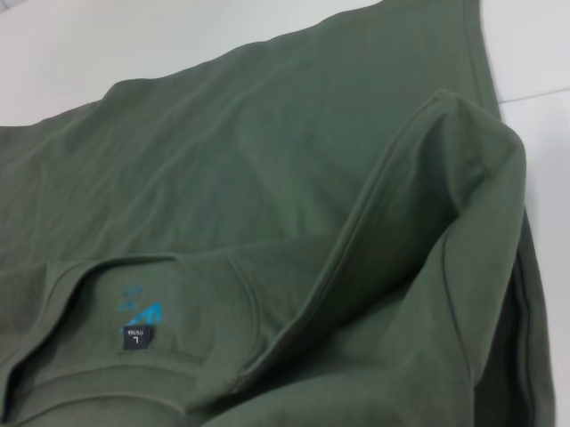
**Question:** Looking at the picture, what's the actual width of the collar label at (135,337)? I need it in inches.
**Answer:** 0.6 inches

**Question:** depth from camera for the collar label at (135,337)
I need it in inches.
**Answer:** 12.6 inches

